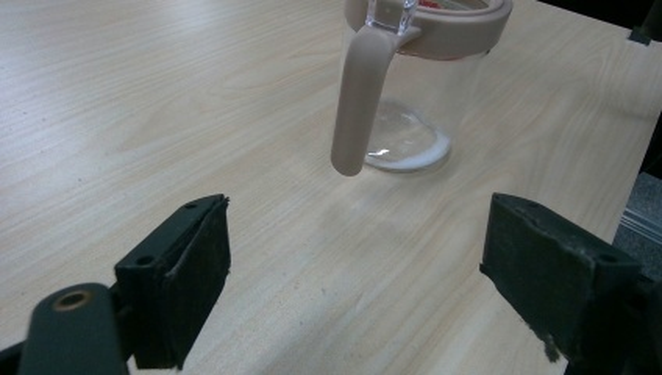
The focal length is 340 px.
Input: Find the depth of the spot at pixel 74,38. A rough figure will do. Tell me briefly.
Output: 28 centimeters or so.
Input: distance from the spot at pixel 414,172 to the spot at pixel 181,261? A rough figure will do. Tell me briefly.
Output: Estimated: 17 centimeters.
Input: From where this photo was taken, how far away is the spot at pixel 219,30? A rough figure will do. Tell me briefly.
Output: Looks like 32 centimeters.
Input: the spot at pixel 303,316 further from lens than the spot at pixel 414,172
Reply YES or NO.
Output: NO
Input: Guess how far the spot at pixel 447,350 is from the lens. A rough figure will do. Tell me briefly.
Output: Around 14 centimeters.
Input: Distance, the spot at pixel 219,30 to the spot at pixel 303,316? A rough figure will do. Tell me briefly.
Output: My estimate is 28 centimeters.
